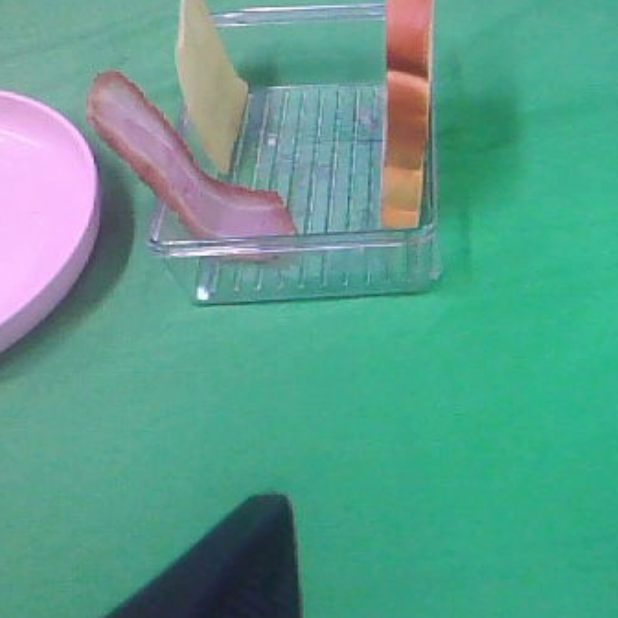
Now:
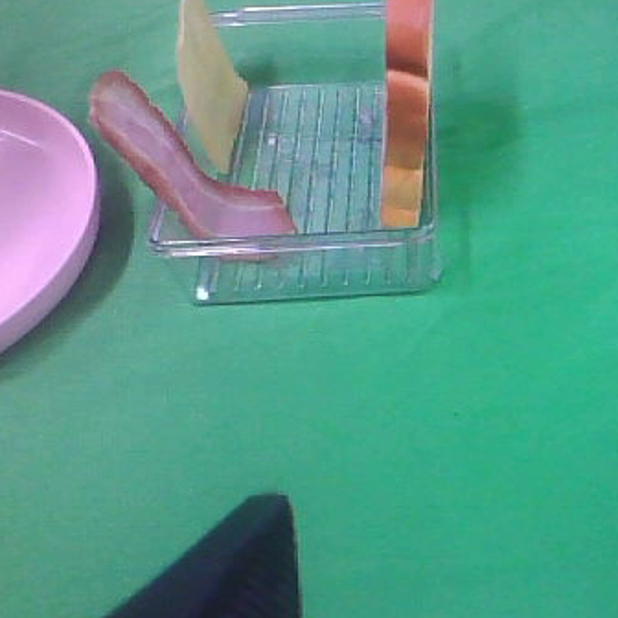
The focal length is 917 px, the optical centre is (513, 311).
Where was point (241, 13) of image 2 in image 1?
[241, 14]
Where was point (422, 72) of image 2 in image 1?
[422, 73]
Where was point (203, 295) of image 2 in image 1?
[203, 295]
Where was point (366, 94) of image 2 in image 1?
[367, 95]
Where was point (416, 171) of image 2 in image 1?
[416, 172]
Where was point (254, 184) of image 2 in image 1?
[255, 185]
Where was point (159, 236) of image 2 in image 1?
[159, 236]
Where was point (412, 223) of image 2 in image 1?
[413, 223]
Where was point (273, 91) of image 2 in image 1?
[273, 91]
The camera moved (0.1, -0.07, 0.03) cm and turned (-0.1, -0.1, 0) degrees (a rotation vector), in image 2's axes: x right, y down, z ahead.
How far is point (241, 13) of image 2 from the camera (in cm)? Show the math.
Match in image 1: (241, 14)
Lens distortion: small
With the camera's turn undone = (241, 14) rotated by (0.1, 0.1, 0) degrees = (243, 12)
Shift in x = 243 - 241 = 2 px, too small to triangulate
Estimated depth ≈ 55.3 cm
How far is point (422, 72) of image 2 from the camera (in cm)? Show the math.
Match in image 1: (422, 73)
Lens distortion: small
With the camera's turn undone = (422, 73) rotated by (0.1, 0.1, 0) degrees = (424, 71)
Shift in x = 424 - 422 = 2 px, too small to triangulate
Estimated depth ≈ 41.2 cm
